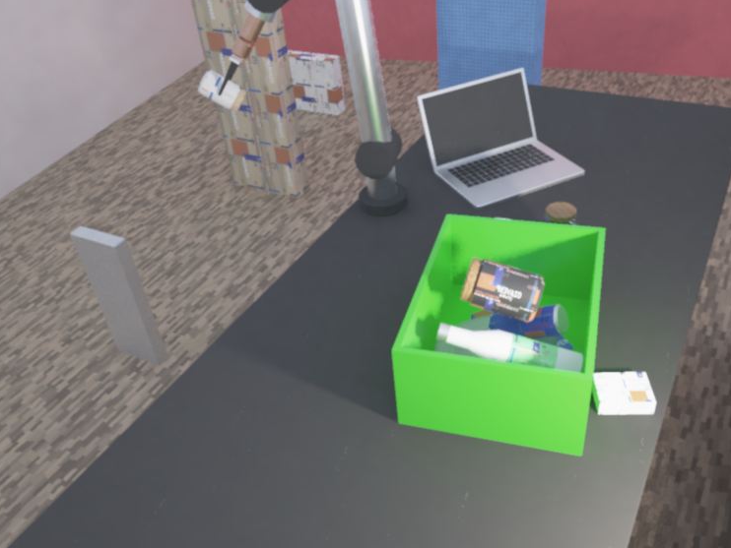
Measure the spot at column 88, row 358 to the box at column 623, row 394, straight line. Answer in metres.
2.175 m

Say the depth of the box at column 623, row 394. Answer in metres.
1.161 m

The jar at column 228, row 93 farther than the can at column 537, row 326 by (metres)?
0.469 m

Measure how far the can at column 537, row 326 and the jar at column 228, row 93 are from each other. Answer in metres.
0.934 m

Could you tell me how far apart the spot at column 442, row 388 and the bottle at column 510, row 348 really are (metres)?
0.125 m

